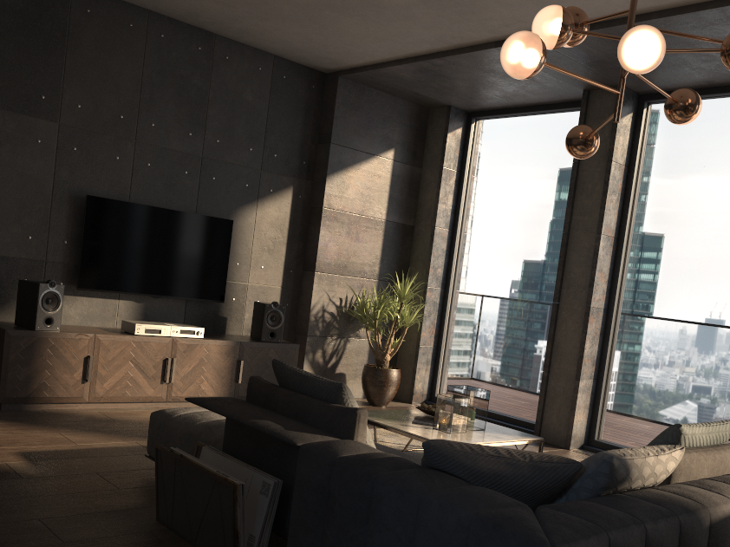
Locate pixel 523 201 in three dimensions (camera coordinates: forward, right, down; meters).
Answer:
(7.27, 1.50, -0.68)

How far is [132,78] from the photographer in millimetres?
6173

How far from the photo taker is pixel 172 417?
13.3ft

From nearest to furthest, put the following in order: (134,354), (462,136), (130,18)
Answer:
(134,354)
(130,18)
(462,136)

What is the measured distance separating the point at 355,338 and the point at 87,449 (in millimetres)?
3522

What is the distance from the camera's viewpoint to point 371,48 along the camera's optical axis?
6.39 metres

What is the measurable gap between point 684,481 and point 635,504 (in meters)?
0.71

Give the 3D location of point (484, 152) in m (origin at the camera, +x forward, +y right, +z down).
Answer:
(7.71, 1.19, -1.20)

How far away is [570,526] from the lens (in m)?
2.02

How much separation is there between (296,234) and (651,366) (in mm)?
3375

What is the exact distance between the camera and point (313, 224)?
7.29m

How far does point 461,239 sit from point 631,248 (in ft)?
6.31

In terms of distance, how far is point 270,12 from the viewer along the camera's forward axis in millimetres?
5882

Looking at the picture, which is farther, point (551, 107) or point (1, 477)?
point (551, 107)

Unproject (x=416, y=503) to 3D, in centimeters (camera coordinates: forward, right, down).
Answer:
(223, 15, 68)

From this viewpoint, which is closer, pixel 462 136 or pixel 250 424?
pixel 250 424

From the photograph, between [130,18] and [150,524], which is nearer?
[150,524]

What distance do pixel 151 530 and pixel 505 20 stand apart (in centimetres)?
398

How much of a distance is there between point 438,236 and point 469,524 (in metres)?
5.78

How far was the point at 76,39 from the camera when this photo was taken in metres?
5.89

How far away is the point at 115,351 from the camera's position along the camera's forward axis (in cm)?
567

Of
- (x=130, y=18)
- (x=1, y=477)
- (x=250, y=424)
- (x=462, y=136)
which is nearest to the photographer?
(x=250, y=424)

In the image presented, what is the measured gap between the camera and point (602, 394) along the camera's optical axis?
6.36m
